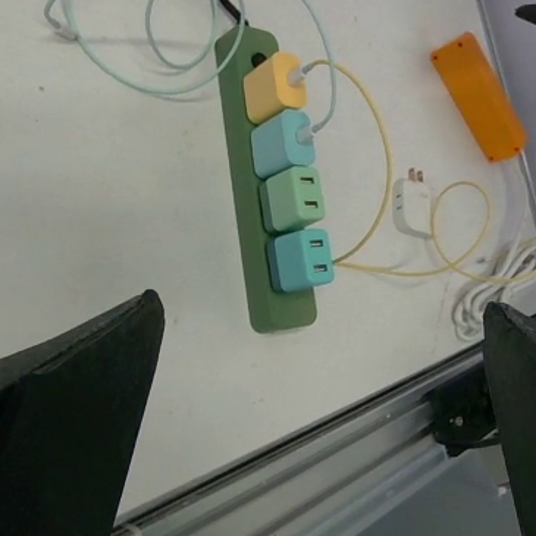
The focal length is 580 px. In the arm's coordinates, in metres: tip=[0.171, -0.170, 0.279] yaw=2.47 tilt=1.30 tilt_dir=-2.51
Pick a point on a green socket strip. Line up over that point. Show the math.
Green socket strip: pixel (273, 312)
Spot straight below the gripper: (19, 371)
Offset right in the picture ≈ 0.159 m
Offset up in the picture ≈ 0.054 m
Picture right, in the arm's axes = (cos(yaw), sin(yaw)) = (cos(2.47), sin(2.47)) = (-0.783, 0.622)
Picture up, in the arm's axes = (-sin(yaw), cos(yaw)) = (-0.622, -0.783)
Move = offset right × picture right + offset up × picture up = 0.159 × (-0.783, 0.622) + 0.054 × (-0.622, -0.783) = (-0.158, 0.057) m
Goal = tip + move = (0.171, -0.170) + (-0.158, 0.057) = (0.013, -0.113) m
Length of the move = √((-0.158)² + 0.057²) = 0.168 m
Lined up to begin with (within 0.02 m)? 0.168 ≥ 0.02, so no
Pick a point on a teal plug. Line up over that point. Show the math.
Teal plug: pixel (298, 254)
Spot straight below the gripper: (19, 371)
Offset right in the picture ≈ 0.148 m
Offset up in the picture ≈ 0.087 m
Picture right, in the arm's axes = (cos(yaw), sin(yaw)) = (cos(2.47), sin(2.47)) = (-0.783, 0.622)
Picture up, in the arm's axes = (-sin(yaw), cos(yaw)) = (-0.622, -0.783)
Move = offset right × picture right + offset up × picture up = 0.148 × (-0.783, 0.622) + 0.087 × (-0.622, -0.783) = (-0.170, 0.024) m
Goal = tip + move = (0.171, -0.170) + (-0.170, 0.024) = (0.001, -0.146) m
Length of the move = √((-0.170)² + 0.024²) = 0.172 m
Lined up to begin with (within 0.02 m)? 0.172 ≥ 0.02, so no
